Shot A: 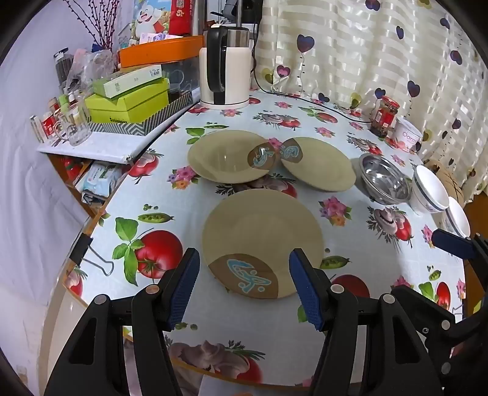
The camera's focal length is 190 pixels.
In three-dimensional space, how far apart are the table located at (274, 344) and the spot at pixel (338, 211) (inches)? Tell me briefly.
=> Roughly 8.2 inches.
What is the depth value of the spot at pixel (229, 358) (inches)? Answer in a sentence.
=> It's roughly 5.6 inches from the lens.
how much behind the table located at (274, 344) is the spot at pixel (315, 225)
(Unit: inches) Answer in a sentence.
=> My estimate is 3.1 inches.
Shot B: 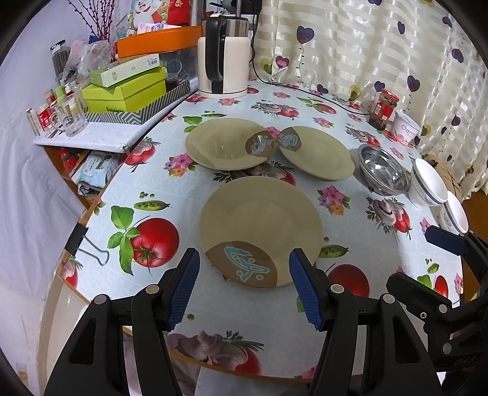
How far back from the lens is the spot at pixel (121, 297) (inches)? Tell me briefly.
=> Roughly 6.4 inches.
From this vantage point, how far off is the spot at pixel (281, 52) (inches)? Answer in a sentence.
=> It's about 18.9 inches away.
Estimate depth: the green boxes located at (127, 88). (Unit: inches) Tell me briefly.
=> 11.9 inches, roughly.
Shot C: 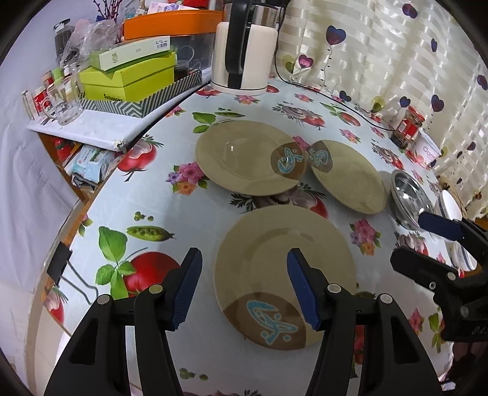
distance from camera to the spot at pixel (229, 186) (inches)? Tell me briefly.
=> 8.1 inches from the camera.
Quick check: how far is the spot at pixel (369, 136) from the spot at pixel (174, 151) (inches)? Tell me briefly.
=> Just about 18.1 inches.
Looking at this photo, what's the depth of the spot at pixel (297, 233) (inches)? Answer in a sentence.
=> The depth is 7.7 inches.
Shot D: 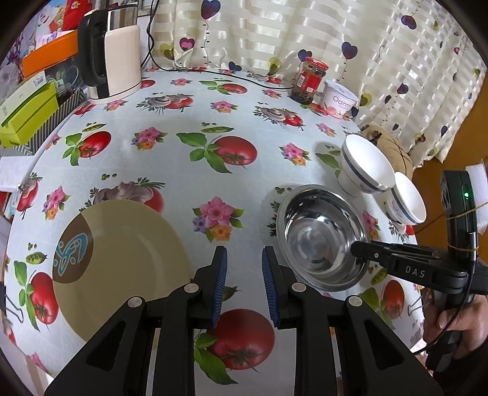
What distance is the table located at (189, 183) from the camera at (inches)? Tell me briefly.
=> Maybe 9.0 inches.
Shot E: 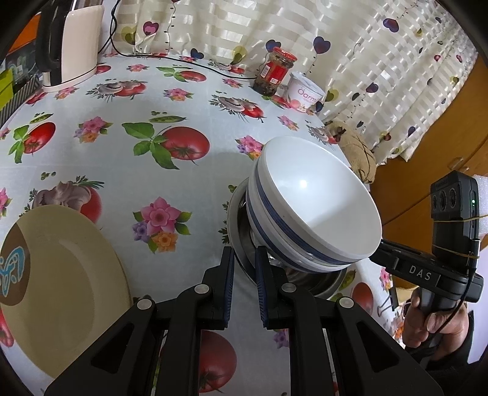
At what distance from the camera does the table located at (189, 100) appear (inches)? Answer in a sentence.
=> Its depth is about 11.3 inches.
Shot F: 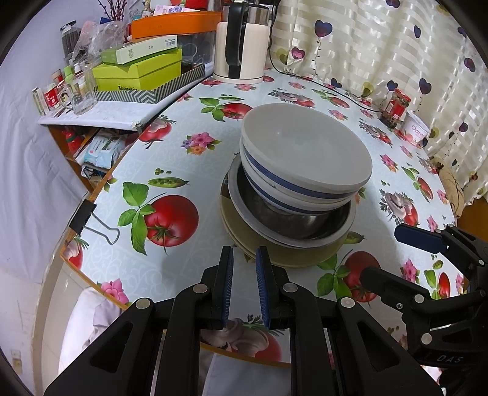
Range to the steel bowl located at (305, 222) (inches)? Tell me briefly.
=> Estimated at 6.5 inches.
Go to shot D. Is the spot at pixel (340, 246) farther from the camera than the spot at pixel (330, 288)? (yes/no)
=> Yes.
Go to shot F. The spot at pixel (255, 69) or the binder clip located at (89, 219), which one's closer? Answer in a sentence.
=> That would be the binder clip located at (89, 219).
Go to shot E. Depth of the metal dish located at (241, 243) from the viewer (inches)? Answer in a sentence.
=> It's 5.0 inches away.
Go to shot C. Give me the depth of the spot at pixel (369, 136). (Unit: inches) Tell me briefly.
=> Depth: 15.1 inches.
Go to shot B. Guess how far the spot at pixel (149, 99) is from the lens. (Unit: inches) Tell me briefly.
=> Somewhere near 15.1 inches.
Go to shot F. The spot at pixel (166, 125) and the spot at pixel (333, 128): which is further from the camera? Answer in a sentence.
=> The spot at pixel (166, 125) is farther.
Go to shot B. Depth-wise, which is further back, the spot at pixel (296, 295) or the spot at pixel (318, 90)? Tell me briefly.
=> The spot at pixel (318, 90), I'd say.
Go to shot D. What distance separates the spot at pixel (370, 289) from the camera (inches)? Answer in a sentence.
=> The depth is 7.8 inches.
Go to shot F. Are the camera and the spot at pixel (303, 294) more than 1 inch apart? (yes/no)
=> Yes.
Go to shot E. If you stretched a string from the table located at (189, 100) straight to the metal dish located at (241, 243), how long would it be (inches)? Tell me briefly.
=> Close to 11.1 inches.
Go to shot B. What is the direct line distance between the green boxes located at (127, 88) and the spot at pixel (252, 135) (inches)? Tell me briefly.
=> About 12.3 inches, straight-line.
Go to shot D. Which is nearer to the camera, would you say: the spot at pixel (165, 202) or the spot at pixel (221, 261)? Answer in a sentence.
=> That's the spot at pixel (221, 261).
